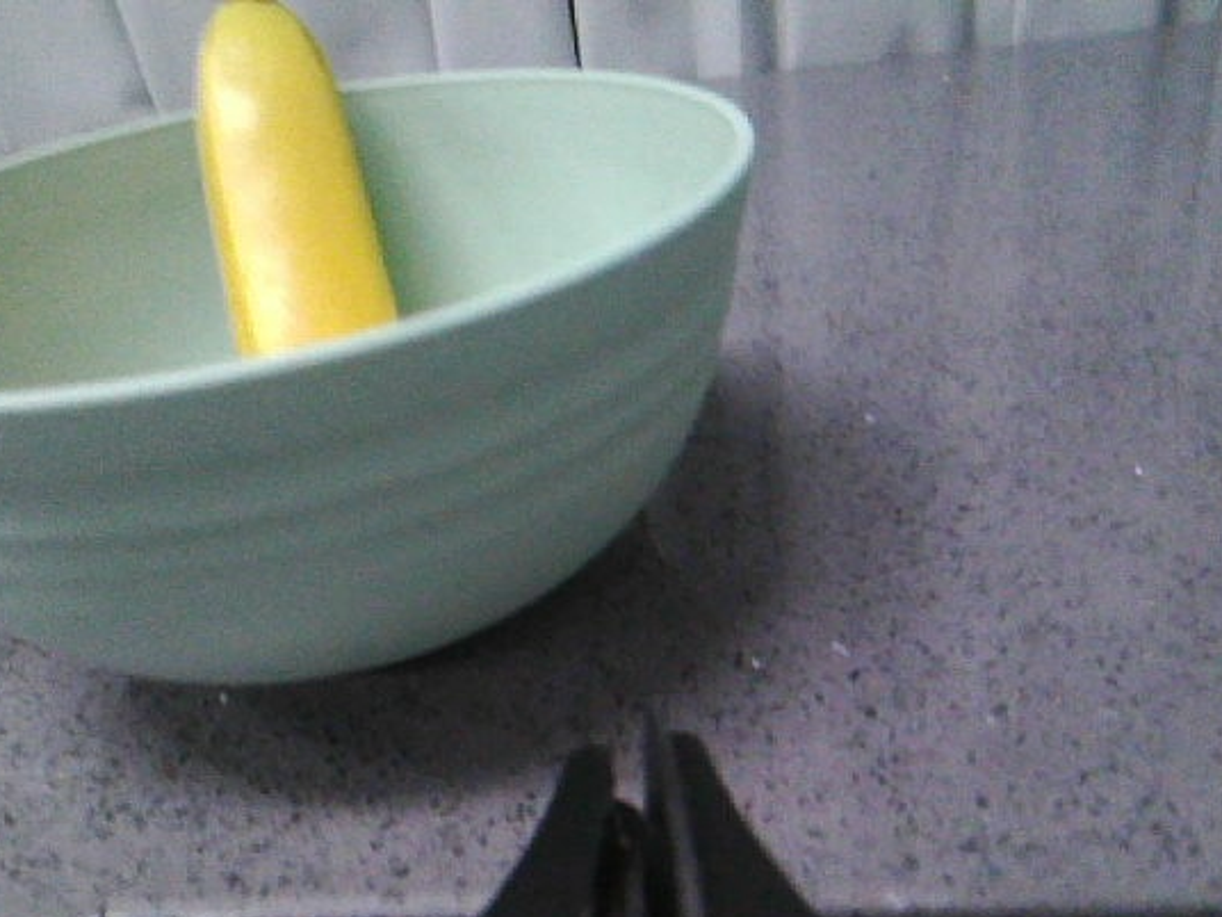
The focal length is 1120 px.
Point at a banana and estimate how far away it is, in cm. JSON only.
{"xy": [292, 222], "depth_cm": 27.1}
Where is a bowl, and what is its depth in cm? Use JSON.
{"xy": [165, 507], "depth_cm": 16.7}
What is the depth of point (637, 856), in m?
0.10
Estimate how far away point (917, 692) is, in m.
0.22
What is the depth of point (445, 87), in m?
0.31
